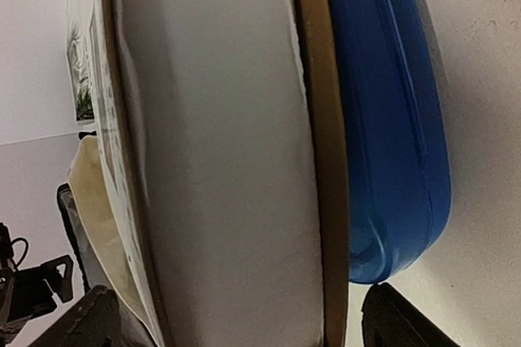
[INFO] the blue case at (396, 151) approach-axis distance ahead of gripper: 1.2 centimetres
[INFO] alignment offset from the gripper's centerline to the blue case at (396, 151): right: 3.6 centimetres, up: 4.3 centimetres
